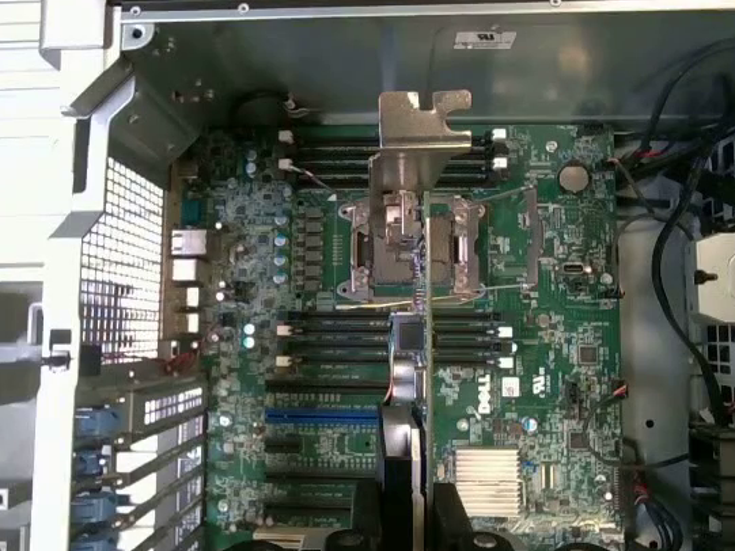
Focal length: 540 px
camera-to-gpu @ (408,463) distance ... 0.122 metres
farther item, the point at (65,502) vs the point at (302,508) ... the point at (302,508)
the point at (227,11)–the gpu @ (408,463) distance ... 0.213 metres
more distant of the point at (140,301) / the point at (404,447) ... the point at (140,301)
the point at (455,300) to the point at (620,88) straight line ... 0.164 metres
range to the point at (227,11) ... 0.241 metres
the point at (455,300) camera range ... 0.368 metres
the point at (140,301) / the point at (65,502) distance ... 0.127 metres
